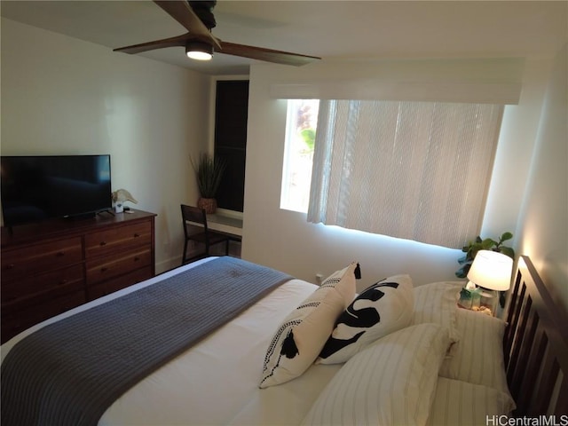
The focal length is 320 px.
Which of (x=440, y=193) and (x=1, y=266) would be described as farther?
(x=440, y=193)

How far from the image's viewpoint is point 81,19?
227 centimetres

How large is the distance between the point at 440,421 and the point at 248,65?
3338 millimetres

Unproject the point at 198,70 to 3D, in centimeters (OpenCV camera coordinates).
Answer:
(-103, -171, 389)

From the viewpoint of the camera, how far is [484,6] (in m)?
1.58

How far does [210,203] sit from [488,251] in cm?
310

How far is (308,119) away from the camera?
3229 mm

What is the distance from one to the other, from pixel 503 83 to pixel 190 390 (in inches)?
109

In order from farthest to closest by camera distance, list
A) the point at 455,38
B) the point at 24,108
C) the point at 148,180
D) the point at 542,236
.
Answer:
the point at 148,180, the point at 24,108, the point at 455,38, the point at 542,236

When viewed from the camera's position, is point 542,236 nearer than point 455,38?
Yes

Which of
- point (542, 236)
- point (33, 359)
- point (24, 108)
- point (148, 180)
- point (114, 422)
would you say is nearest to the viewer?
point (114, 422)

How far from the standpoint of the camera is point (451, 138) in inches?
99.8

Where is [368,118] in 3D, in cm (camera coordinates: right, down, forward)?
(73, -82, 280)

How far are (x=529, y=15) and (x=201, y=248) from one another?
394 centimetres

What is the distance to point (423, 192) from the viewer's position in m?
2.69

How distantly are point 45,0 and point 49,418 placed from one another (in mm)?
2251

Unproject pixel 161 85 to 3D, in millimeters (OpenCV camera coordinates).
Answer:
(-1353, -1412, 3590)

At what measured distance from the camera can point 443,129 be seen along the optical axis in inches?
100

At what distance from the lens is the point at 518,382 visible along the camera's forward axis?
1351mm

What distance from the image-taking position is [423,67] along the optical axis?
258 centimetres

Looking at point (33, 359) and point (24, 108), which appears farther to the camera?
point (24, 108)

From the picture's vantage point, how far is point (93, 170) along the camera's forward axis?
2922 mm

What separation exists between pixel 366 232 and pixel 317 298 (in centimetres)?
156
